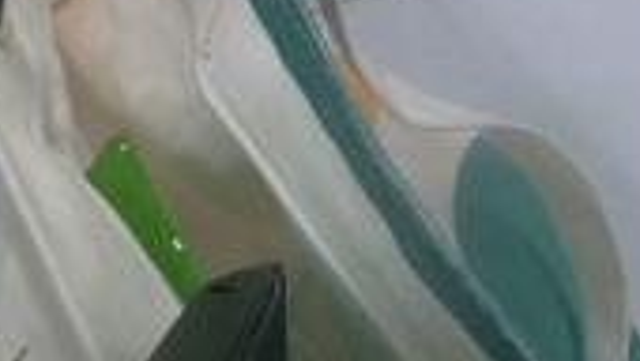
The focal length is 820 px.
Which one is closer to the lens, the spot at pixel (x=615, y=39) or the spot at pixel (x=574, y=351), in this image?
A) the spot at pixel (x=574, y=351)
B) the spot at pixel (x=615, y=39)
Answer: A)
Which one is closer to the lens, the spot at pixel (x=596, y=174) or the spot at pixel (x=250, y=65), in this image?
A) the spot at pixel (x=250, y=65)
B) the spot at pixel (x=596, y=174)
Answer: A)
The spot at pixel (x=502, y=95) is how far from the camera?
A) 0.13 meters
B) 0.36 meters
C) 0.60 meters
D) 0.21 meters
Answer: B)
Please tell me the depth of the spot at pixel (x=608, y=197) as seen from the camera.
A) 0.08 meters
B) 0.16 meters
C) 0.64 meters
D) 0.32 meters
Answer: D)
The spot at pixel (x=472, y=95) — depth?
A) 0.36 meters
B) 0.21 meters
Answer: A)
